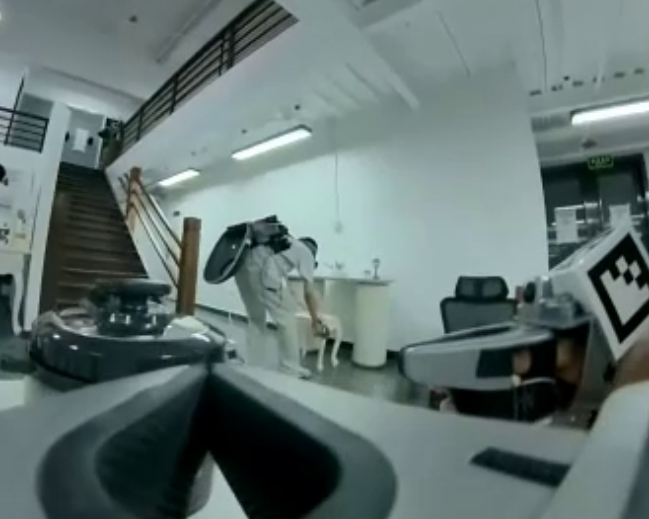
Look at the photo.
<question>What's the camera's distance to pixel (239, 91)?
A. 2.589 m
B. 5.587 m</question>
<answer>A</answer>
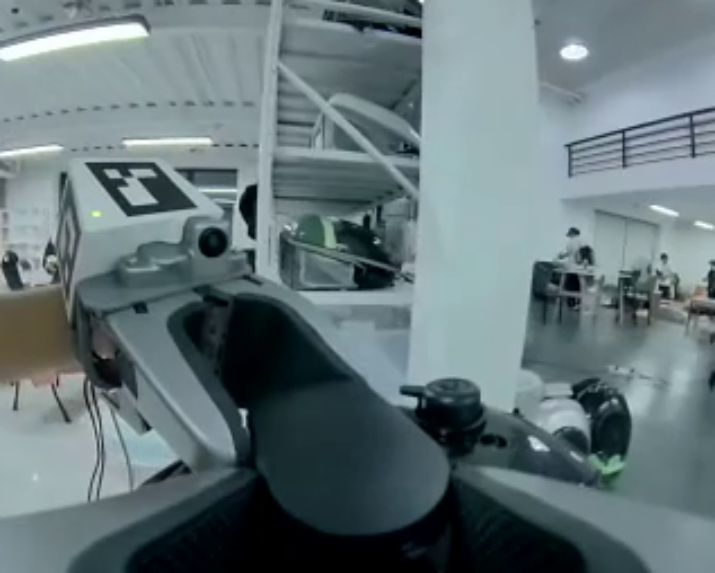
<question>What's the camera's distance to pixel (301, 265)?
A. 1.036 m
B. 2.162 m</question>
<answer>A</answer>
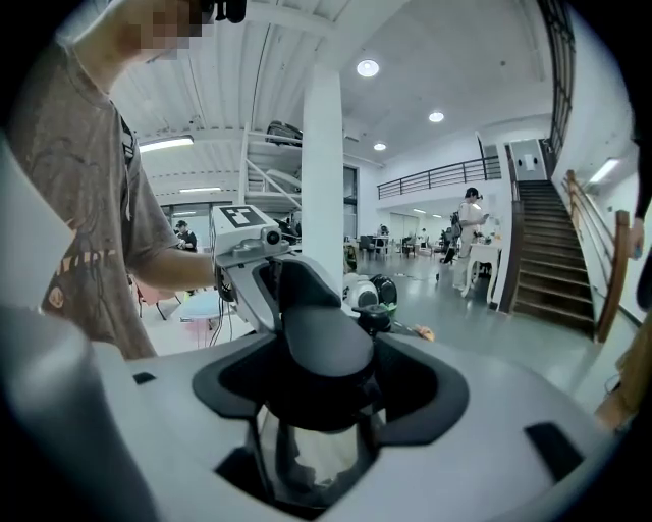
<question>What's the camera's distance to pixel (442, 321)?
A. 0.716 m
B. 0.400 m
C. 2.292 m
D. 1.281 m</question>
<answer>D</answer>
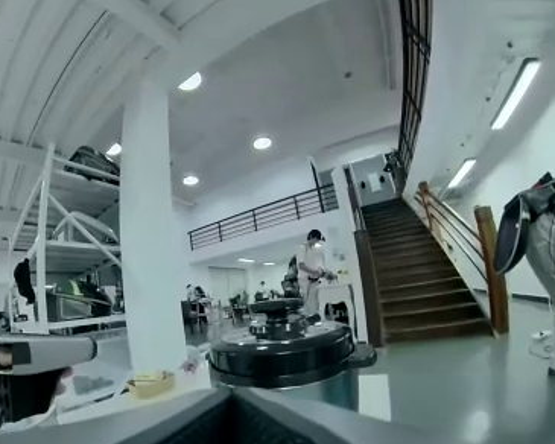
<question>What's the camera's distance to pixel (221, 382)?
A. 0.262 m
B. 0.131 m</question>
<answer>A</answer>
